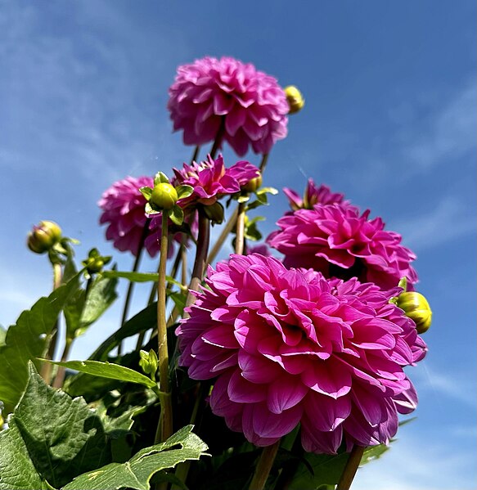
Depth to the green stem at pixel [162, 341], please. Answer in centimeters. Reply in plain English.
Somewhere near 42 centimeters.

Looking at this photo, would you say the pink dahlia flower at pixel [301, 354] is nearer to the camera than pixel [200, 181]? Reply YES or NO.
YES.

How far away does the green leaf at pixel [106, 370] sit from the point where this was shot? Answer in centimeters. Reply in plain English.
About 40 centimeters from the camera.

